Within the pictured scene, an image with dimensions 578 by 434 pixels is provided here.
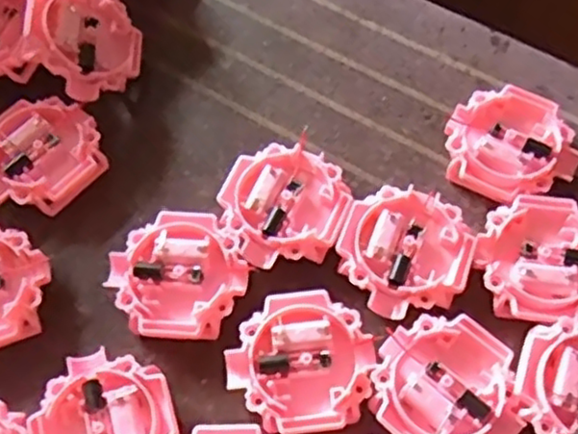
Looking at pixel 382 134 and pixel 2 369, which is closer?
pixel 2 369

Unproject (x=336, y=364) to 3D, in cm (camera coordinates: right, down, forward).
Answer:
(1.8, 5.6, 25.8)

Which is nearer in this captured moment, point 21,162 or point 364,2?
point 21,162

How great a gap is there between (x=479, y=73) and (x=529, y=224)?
0.085 m

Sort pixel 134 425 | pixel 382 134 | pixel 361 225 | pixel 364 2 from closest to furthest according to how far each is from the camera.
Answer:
pixel 134 425 < pixel 361 225 < pixel 382 134 < pixel 364 2

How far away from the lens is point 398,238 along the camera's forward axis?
27.6cm

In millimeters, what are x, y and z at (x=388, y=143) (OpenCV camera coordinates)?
(45, -33, 312)

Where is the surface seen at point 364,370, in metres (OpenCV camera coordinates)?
(0.029, 0.058, 0.257)

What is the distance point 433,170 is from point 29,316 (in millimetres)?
181

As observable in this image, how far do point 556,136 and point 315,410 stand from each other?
15.4 centimetres

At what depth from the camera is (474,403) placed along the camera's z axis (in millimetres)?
248

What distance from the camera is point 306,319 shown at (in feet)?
0.860

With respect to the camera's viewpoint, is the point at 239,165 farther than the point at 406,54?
No

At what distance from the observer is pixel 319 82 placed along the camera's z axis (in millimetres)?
328

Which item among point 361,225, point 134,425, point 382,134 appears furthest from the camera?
point 382,134

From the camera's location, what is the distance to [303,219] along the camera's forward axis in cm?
28.8

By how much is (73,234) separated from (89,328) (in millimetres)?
44

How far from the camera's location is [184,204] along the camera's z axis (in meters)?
0.302

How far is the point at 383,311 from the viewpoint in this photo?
0.270m

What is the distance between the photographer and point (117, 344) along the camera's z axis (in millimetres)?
277

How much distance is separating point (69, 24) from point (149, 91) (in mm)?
46

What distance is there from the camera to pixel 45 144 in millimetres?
304
